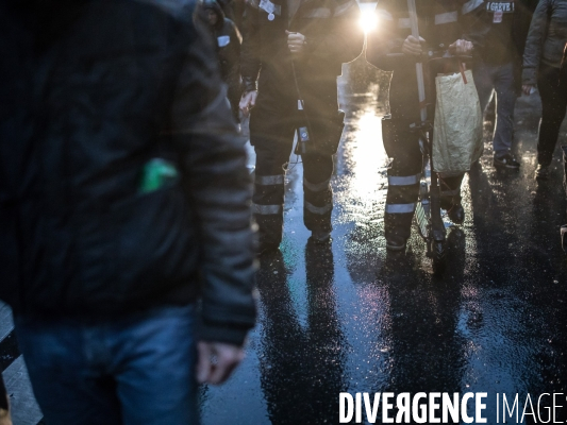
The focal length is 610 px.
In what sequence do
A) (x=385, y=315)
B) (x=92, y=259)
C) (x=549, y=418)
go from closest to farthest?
(x=92, y=259)
(x=549, y=418)
(x=385, y=315)

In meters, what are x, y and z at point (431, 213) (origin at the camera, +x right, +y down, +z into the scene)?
(1.05, 0.00, 4.27)

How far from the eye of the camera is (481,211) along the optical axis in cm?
542

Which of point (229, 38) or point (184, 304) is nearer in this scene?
point (184, 304)

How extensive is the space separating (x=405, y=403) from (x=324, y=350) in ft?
2.00

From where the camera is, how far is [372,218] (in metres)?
5.41

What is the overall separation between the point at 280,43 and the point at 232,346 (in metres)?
3.26

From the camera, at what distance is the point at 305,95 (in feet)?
14.8

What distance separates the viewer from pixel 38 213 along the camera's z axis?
4.46 feet

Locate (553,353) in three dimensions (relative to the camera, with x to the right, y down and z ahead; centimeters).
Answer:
(146, 76, 325)

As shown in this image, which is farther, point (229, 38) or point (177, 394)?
point (229, 38)

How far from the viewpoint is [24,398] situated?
121 inches

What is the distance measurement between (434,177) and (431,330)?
1.24 m

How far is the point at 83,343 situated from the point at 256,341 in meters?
2.20

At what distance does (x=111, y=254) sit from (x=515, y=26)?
639 cm

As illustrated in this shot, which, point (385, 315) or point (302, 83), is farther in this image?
point (302, 83)

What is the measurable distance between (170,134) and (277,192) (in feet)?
10.3

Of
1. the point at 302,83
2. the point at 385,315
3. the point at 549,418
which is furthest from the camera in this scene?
the point at 302,83

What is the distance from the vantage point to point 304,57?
435 centimetres

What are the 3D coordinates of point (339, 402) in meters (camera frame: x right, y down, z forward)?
(0.27, 0.92, 2.94)

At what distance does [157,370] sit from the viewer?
4.75 ft

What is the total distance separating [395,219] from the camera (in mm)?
4561

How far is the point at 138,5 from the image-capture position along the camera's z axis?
4.37 ft
